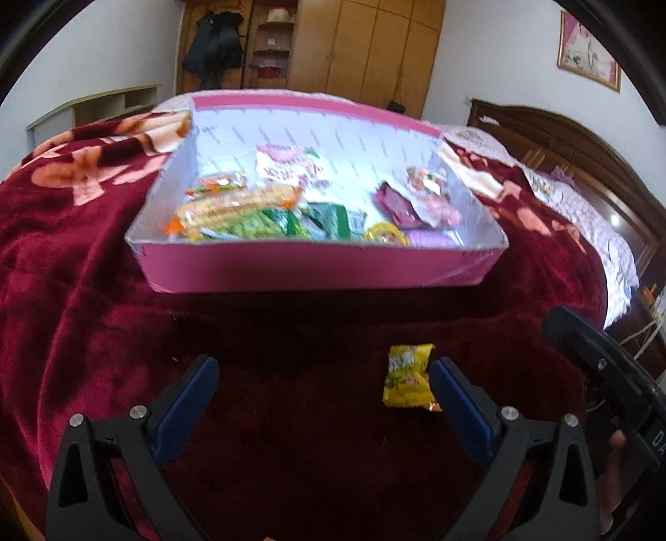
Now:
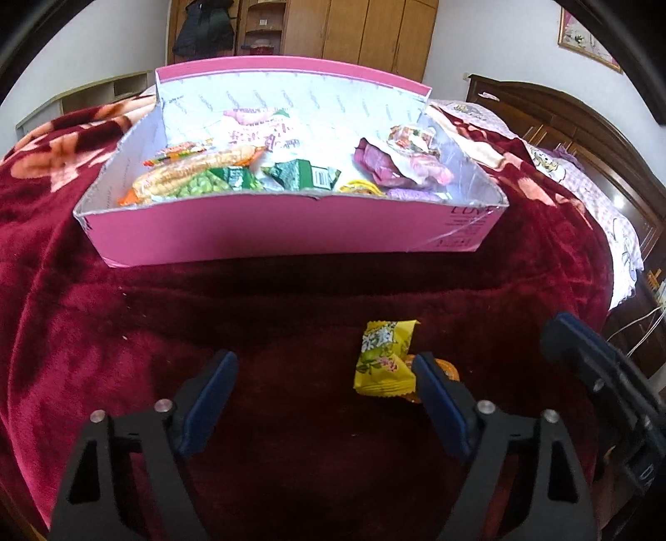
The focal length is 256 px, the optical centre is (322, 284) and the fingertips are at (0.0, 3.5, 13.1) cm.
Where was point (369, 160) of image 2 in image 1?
[389, 202]
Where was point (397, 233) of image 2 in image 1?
[416, 273]
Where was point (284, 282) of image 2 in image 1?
[321, 313]
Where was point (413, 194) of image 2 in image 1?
[428, 236]
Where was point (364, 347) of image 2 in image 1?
[390, 367]
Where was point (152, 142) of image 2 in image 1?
[187, 170]
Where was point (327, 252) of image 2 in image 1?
[358, 288]
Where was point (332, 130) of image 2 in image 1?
[353, 169]
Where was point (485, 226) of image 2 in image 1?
[488, 263]
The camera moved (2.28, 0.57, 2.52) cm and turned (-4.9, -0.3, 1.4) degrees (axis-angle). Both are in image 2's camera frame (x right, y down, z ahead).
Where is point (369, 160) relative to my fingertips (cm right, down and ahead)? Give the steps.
Match in image 1: (389, 202)
Lens distortion: small
With the camera's turn undone = (389, 202) rotated by (4.9, 0.3, -1.4) degrees = (390, 175)
Shift in x = 390 - 369 = 21 px
Pixels from centre = 390 - 322 = 68 px
Depth = (focal length * move right - pixels from centre * move ahead) / shift = (256 * 2.28 - 68 * 2.52) / 21 = (583.68 - 171.36) / 21 = 412.32 / 21 = 19.6 cm
Right of the camera ≈ 4.0 cm
Down from the camera ≈ -10.5 cm
From the fingertips = (right, down, depth) - fingertips = (4.0, -10.5, 19.6) - (0.0, 3.5, 13.1) = (4.0, -14.0, 6.5) cm
Between the fingers? no
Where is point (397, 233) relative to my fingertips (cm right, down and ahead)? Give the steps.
Match in image 1: (416, 273)
Lens distortion: too large to triangulate
Estimated depth ≈ 14.3 cm
Right of the camera ≈ 4.4 cm
Down from the camera ≈ -3.0 cm
From the fingertips = (right, down, depth) - fingertips = (4.4, -3.0, 14.3) - (0.0, 3.5, 13.1) = (4.4, -6.5, 1.2) cm
Between the fingers? no
